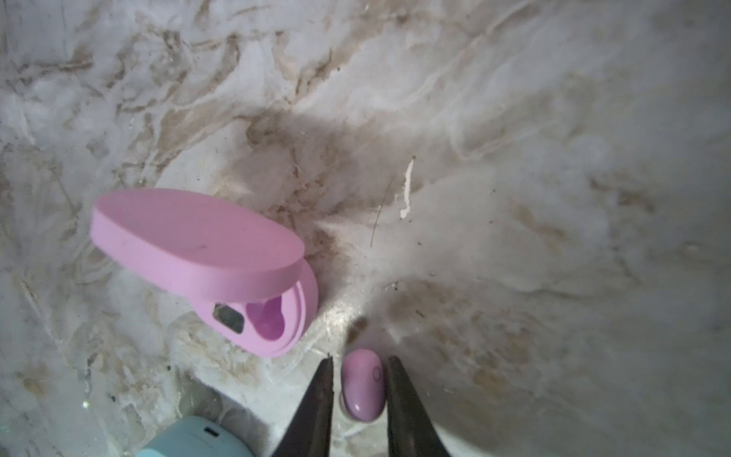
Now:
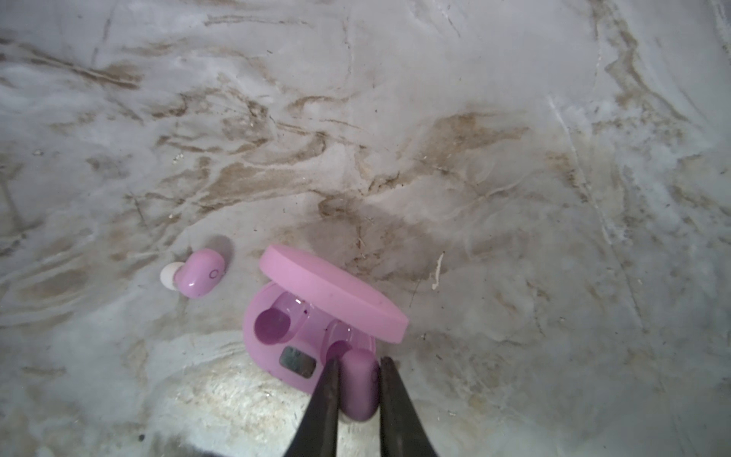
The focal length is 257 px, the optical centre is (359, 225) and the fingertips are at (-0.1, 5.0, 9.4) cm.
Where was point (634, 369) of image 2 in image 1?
out of view
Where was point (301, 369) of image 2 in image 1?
[232, 324]
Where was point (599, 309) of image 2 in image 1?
out of view
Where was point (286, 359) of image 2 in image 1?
[219, 313]
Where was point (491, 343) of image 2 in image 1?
[512, 295]
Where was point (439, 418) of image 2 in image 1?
[428, 393]
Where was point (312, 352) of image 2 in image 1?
[240, 308]
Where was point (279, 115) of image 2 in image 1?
[190, 35]
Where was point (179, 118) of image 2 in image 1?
[122, 81]
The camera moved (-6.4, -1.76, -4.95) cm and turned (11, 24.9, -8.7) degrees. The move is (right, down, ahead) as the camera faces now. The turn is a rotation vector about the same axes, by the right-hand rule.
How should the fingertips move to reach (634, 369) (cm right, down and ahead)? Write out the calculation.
Match in image 1: out of view, so can't triangulate
Depth: about 14.2 cm
Right of the camera: about 15.3 cm
Down from the camera: about 7.5 cm
From the fingertips = (right, down, depth) - fingertips = (15.3, 7.5, 14.2) - (-0.1, 5.0, 9.4) = (15.4, 2.5, 4.8) cm
Between the fingers? no
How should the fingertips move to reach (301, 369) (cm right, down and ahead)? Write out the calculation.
Match in image 1: (232, 324)
Lens distortion: small
Corrected for the turn = (232, 324) rotated by (-11, -24.9, 8.7) degrees = (-28, 409)
Parallax in x = -28 - 301 = -329 px
Pixels from centre = -28 - 359 = -387 px
Depth = (focal length * move right - pixels from centre * move ahead) / parallax = (257 * (-6.4) - (-387) * (-4.95)) / (-329) = (-1644.8 - 1915.65) / (-329) = -3560.45 / (-329) = 10.8 cm
Right of the camera: about -2.4 cm
Down from the camera: about 5.7 cm
From the fingertips = (right, down, depth) - fingertips = (-2.4, 5.7, 10.8) - (-0.1, 5.0, 9.4) = (-2.3, 0.7, 1.4) cm
Between the fingers? maybe
